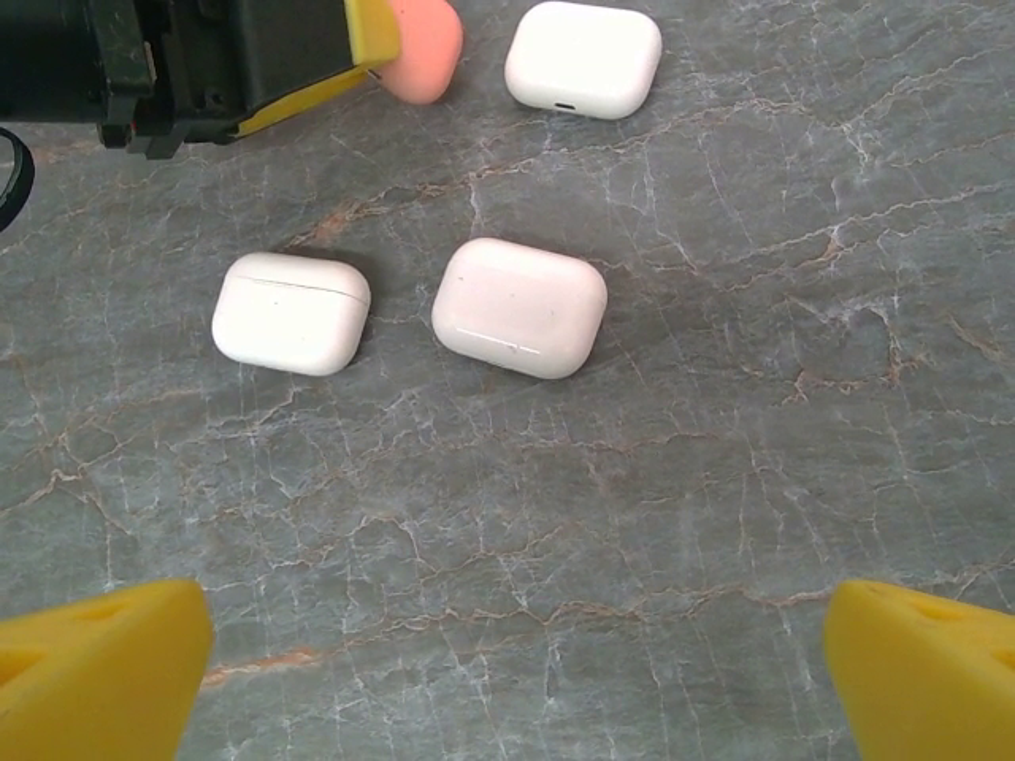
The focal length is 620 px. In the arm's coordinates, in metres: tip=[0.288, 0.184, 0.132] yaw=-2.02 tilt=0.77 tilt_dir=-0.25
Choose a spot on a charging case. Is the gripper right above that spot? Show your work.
Charging case: pixel (579, 59)
Where the gripper would land: (585, 584)
Error right in the picture ≈ 0.007 m
Error up in the picture ≈ 0.193 m
Picture right, in the arm's axes = (cos(yaw), sin(yaw)) = (cos(-2.02), sin(-2.02)) = (-0.434, -0.901)
Picture up, in the arm's axes = (-sin(yaw), cos(yaw)) = (0.901, -0.434)
Move = error right * picture right + error up * picture up = 0.007 * (-0.434, -0.901) + 0.193 * (0.901, -0.434) = (0.171, -0.090) m
Target = tip + move = (0.288, 0.184) + (0.171, -0.090) = (0.459, 0.094) m
Distance to move = sqrt(0.171^2 + (-0.090)^2) = 0.193 m
Lined up (within 0.02 m)? 0.193 >= 0.02, so no
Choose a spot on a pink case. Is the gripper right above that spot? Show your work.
Pink case: pixel (417, 78)
Where the gripper would land: (585, 584)
Error right in the picture ≈ -0.055 m
Error up in the picture ≈ 0.186 m
Picture right, in the arm's axes = (cos(yaw), sin(yaw)) = (cos(-2.02), sin(-2.02)) = (-0.434, -0.901)
Picture up, in the arm's axes = (-sin(yaw), cos(yaw)) = (0.901, -0.434)
Move = error right * picture right + error up * picture up = -0.055 * (-0.434, -0.901) + 0.186 * (0.901, -0.434) = (0.191, -0.031) m
Target = tip + move = (0.288, 0.184) + (0.191, -0.031) = (0.479, 0.153) m
Distance to move = sqrt(0.191^2 + (-0.031)^2) = 0.193 m
Lined up (within 0.02 m)? 0.193 >= 0.02, so no
